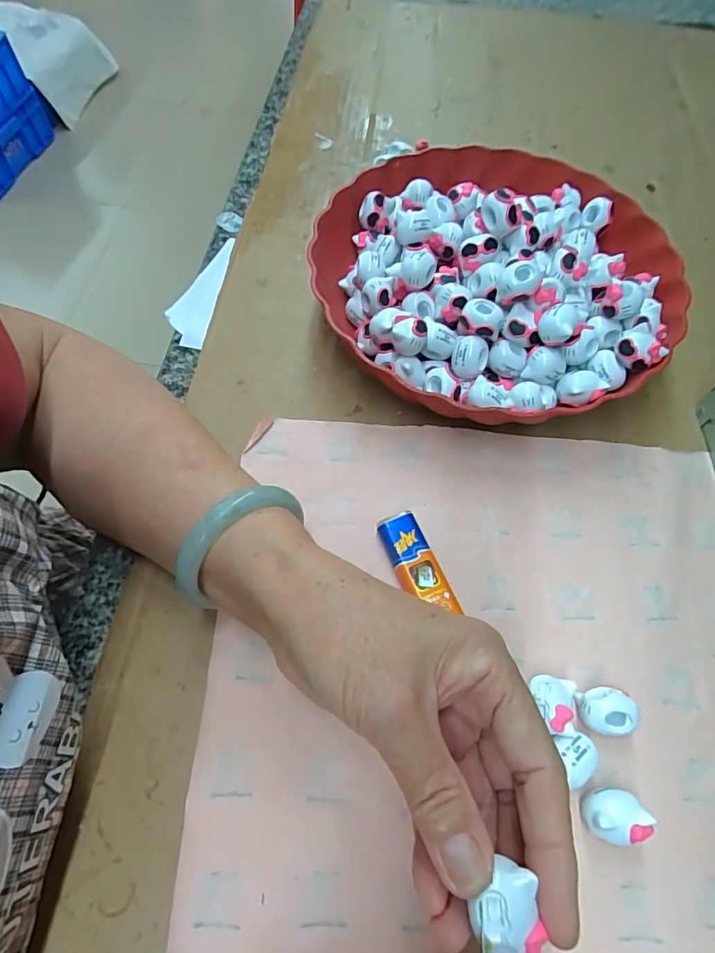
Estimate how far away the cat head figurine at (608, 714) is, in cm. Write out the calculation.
Edge pixels: (579, 711), (638, 711)
Actual size ≈ 2.9 cm
Size in pixels = 638 − 579 = 59 px
Focal length ≈ 480 px
Distance = focal length × actual size ÷ size in pixels = 480 × 2.9 ÷ 59 = 23.6 cm
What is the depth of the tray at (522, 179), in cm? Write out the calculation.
Edge pixels: (311, 284), (689, 286)
Actual size ≈ 26.3 cm
Size in pixels = √((689 − 311)² + (286 − 284)²) = 378 px
Distance = focal length × actual size ÷ size in pixels = 480 × 26.3 ÷ 378 = 33.4 cm
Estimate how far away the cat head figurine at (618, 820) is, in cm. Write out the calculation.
Edge pixels: (581, 818), (654, 818)
Actual size ≈ 3.2 cm
Size in pixels = 654 − 581 = 73 px
Distance = focal length × actual size ÷ size in pixels = 480 × 3.2 ÷ 73 = 21.0 cm
